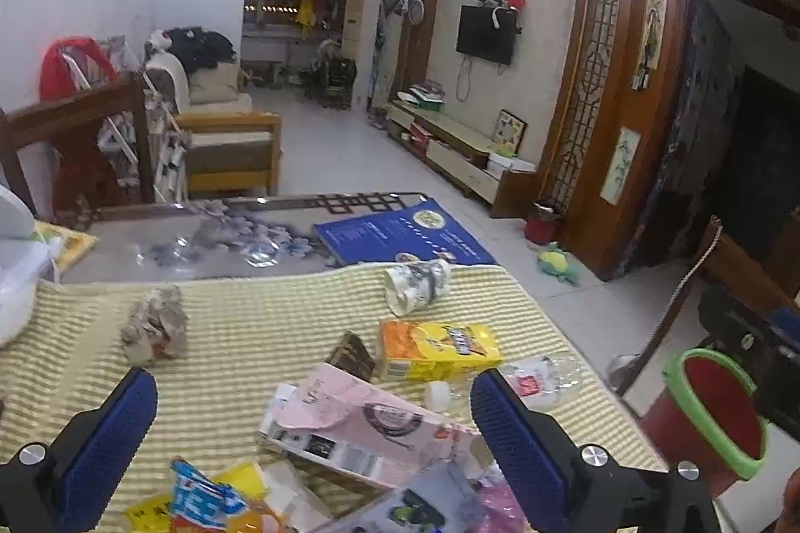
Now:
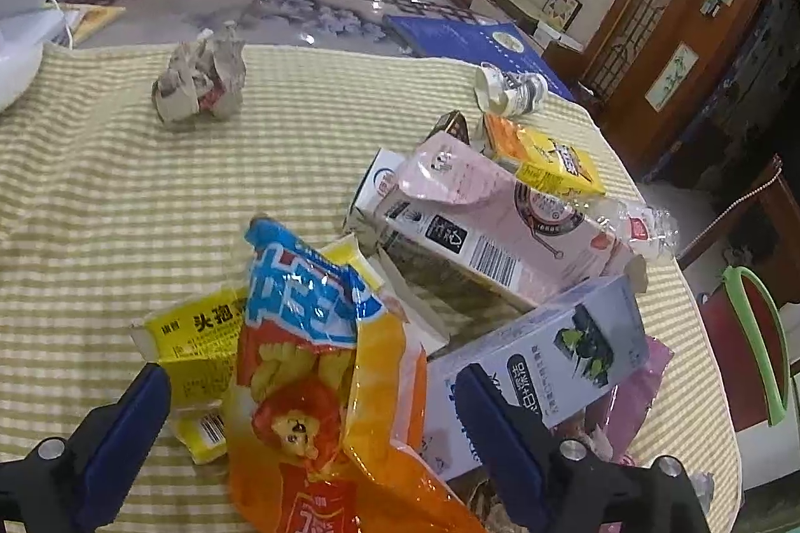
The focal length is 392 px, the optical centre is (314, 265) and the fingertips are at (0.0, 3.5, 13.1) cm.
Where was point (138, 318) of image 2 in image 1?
[121, 506]
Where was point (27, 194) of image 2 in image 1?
[36, 411]
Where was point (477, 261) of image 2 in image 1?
[344, 462]
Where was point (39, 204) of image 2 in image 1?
[46, 422]
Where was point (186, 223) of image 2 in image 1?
[150, 441]
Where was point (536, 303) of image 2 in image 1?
[393, 485]
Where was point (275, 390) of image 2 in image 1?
out of view
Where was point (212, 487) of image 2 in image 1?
out of view
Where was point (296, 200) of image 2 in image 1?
[227, 422]
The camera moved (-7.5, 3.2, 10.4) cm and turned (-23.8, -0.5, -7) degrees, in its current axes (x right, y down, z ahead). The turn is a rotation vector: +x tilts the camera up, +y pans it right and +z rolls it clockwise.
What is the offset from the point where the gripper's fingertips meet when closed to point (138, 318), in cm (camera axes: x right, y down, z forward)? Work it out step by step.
Same point in image 1: (121, 506)
Lens distortion: too large to triangulate
Estimated depth ≈ 20.7 cm
Right of the camera ≈ -10.0 cm
Down from the camera ≈ 3.1 cm
From the fingertips = (right, down, depth) − fingertips = (-10.0, 3.1, 20.7) − (0.0, 3.5, 13.1) = (-10.0, -0.4, 7.6) cm
Would closing now pinch that exact spot? no
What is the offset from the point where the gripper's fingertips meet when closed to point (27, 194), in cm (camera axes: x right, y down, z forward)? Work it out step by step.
Same point in image 1: (36, 411)
Lens distortion: too large to triangulate
Estimated depth ≈ 22.5 cm
Right of the camera ≈ -20.9 cm
Down from the camera ≈ -5.1 cm
From the fingertips = (right, down, depth) − fingertips = (-20.9, -5.1, 22.5) − (0.0, 3.5, 13.1) = (-20.9, -8.6, 9.4) cm
Would closing now pinch that exact spot? no
